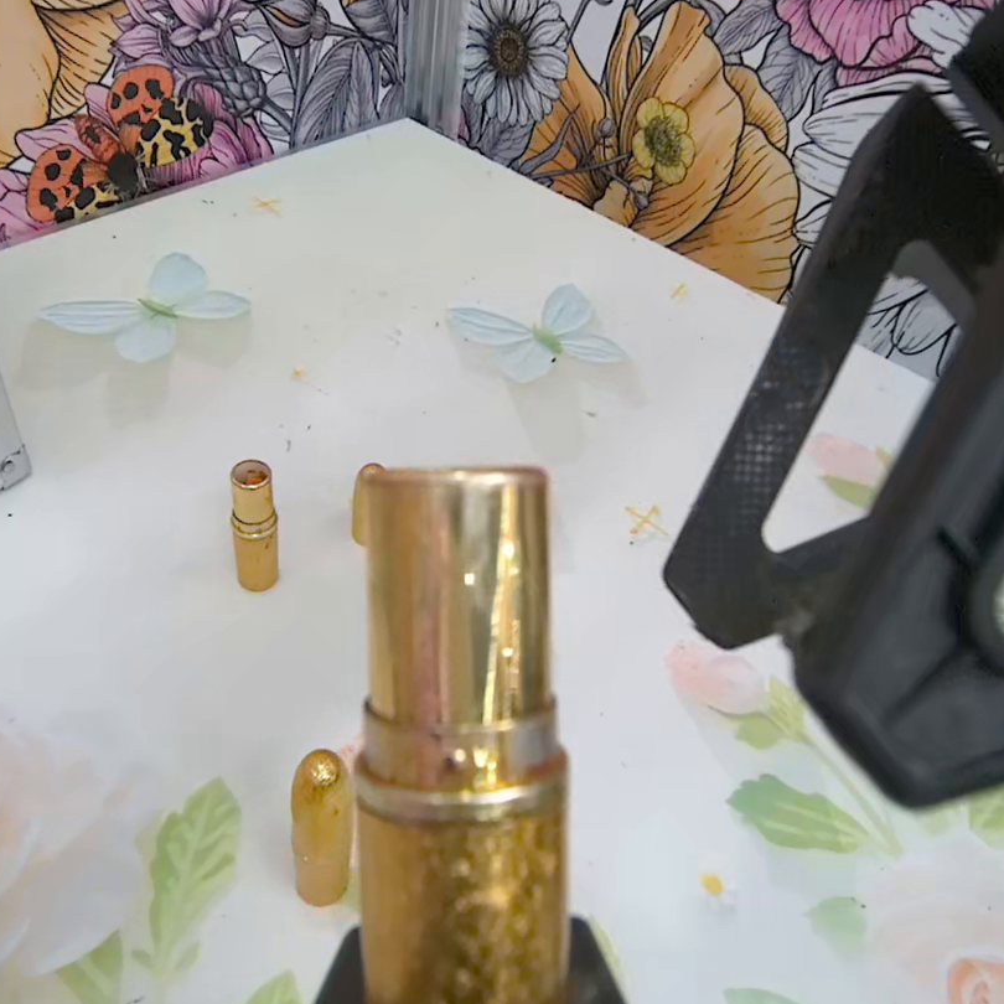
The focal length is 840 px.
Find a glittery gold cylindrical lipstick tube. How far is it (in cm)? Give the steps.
Location: (462, 765)
Endpoints: (359, 845), (566, 843)
Size in the image = √((566 - 359)² + (845 - 843)²) = 207 px
Actual size ≈ 1.7 cm
Distance = focal length · actual size / size in the image = 840 · 1.7 / 207 = 6.9 cm
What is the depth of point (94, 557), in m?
0.38
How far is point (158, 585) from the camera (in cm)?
37.6
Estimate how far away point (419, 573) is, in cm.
6.6
